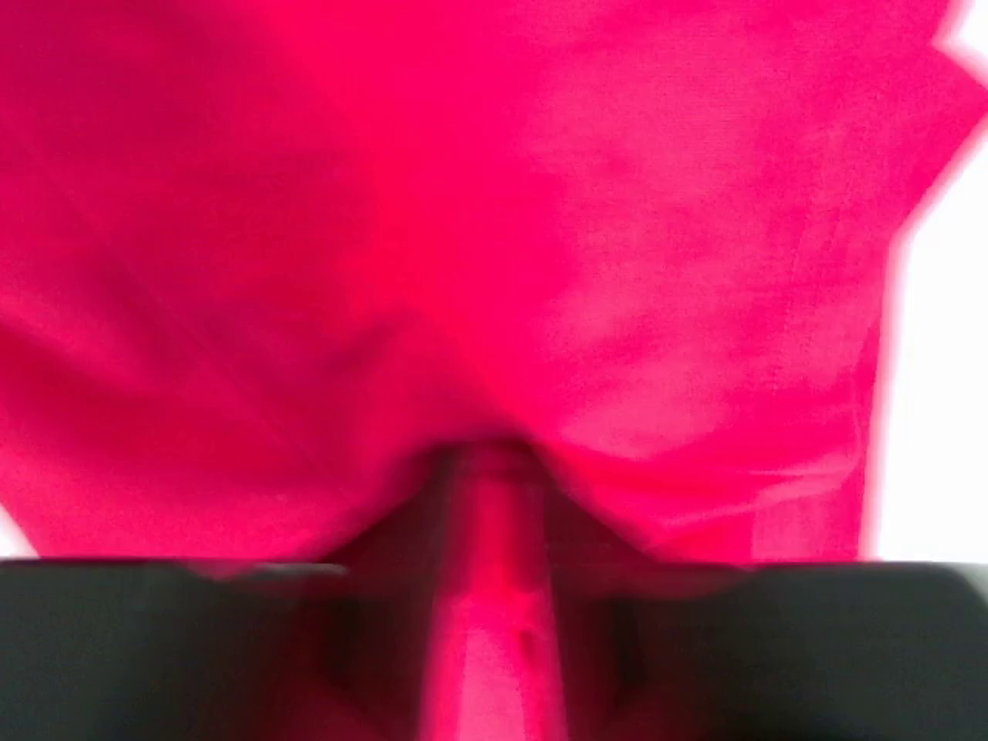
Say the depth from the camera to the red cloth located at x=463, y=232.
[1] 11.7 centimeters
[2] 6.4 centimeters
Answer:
1
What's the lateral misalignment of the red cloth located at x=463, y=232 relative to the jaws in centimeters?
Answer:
Left: 0.5 centimeters
